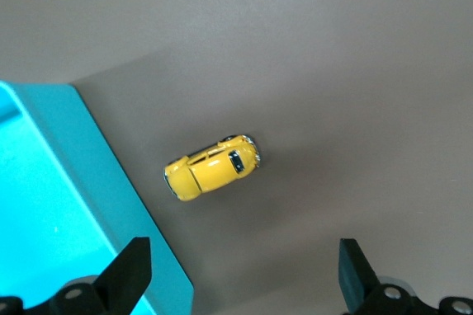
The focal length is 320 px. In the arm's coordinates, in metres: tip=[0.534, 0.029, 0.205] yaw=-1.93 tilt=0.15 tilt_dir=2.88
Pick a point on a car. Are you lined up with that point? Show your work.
Car: pixel (211, 167)
Spot straight below the gripper: (254, 136)
Offset right in the picture ~ -0.046 m
Offset up in the picture ~ -0.025 m
Picture right, in the arm's axes = (cos(yaw), sin(yaw)) = (cos(-1.93), sin(-1.93)) = (-0.352, -0.936)
Picture up, in the arm's axes = (-sin(yaw), cos(yaw)) = (0.936, -0.352)
Move = offset right * picture right + offset up * picture up = -0.046 * (-0.352, -0.936) + (-0.025) * (0.936, -0.352) = (-0.007, 0.052) m
New position = tip + move = (0.534, 0.029) + (-0.007, 0.052) = (0.527, 0.081) m
Length of the move = sqrt((-0.007)**2 + 0.052**2) = 0.052 m
Lined up (within 0.02 m)? 0.052 >= 0.02, so no
